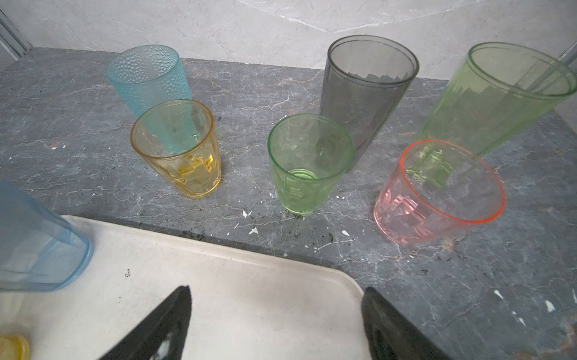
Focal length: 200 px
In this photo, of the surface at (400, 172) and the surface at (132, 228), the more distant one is the surface at (132, 228).
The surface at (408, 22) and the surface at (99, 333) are 23.9 in apart.
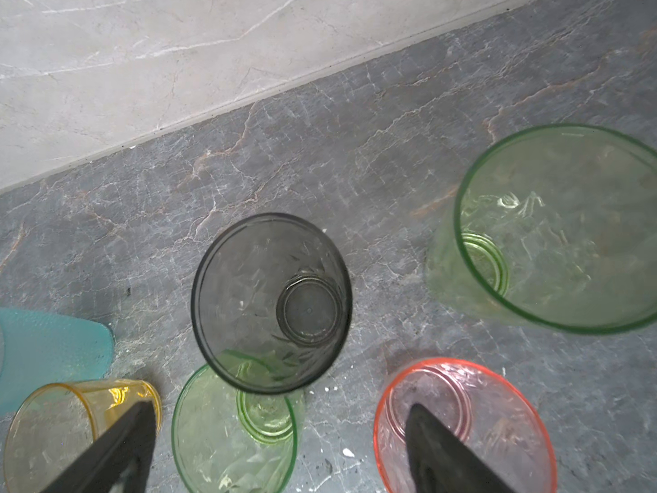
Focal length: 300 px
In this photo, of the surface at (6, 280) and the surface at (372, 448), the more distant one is the surface at (6, 280).
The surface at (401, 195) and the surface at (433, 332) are 4.6 in apart.
